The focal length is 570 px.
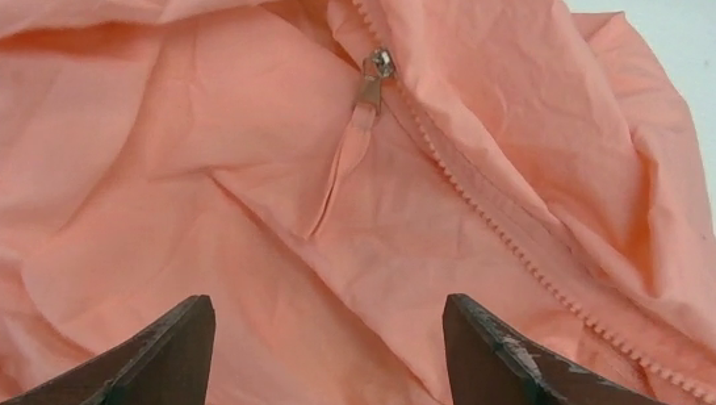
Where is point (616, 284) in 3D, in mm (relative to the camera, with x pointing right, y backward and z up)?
(79, -176, -25)

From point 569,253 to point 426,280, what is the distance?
4.9cm

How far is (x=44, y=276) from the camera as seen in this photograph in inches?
7.21

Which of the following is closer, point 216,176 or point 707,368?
point 707,368

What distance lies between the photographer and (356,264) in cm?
20.9

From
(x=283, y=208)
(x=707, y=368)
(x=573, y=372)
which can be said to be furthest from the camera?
(x=283, y=208)

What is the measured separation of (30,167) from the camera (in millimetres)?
184

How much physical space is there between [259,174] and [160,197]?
3.9 cm

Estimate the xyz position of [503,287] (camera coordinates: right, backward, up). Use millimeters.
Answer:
(52, -204, -30)

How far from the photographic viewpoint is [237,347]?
198mm

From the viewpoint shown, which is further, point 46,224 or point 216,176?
point 216,176

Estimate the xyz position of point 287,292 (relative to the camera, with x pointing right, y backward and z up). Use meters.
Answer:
(-0.027, -0.213, -0.034)

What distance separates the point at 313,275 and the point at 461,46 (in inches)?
3.84

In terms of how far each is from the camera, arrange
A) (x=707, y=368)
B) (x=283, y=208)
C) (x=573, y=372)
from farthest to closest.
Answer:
(x=283, y=208)
(x=707, y=368)
(x=573, y=372)

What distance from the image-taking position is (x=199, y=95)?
8.56 inches

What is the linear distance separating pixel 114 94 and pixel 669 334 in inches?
7.93

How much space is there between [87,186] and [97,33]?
0.052m

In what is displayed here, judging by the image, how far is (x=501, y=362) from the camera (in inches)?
3.82

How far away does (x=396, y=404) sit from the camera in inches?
8.00

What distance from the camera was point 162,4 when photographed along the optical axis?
0.573ft

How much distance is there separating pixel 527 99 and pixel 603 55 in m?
0.031

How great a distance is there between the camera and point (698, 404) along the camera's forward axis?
0.592 feet

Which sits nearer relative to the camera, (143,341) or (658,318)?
(143,341)
